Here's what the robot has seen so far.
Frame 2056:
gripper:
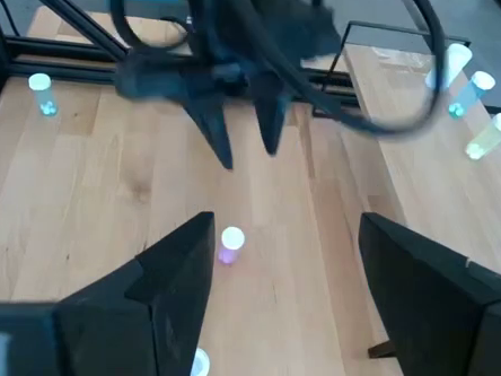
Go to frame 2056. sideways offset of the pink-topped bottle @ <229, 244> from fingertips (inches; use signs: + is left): 1.3
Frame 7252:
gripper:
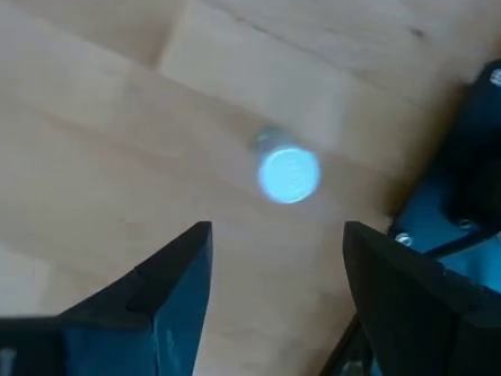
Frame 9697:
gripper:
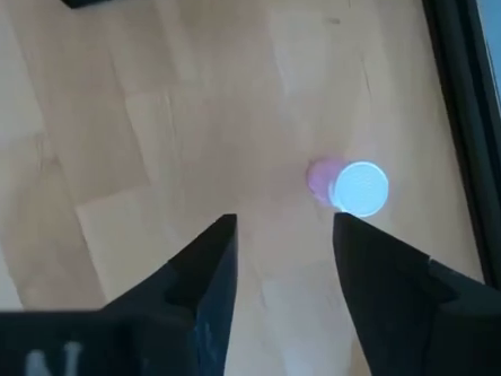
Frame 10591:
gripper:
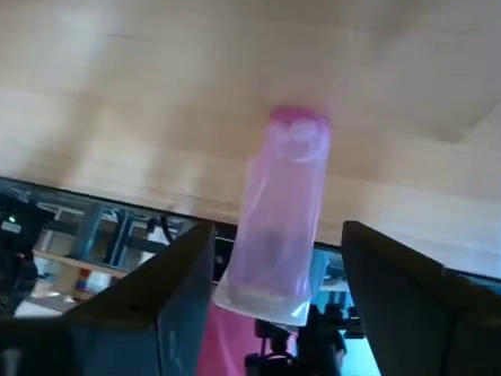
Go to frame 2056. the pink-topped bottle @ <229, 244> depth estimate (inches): 16.7
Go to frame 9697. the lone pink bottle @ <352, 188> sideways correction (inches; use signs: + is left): -1.5
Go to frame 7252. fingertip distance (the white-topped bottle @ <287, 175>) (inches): 2.1
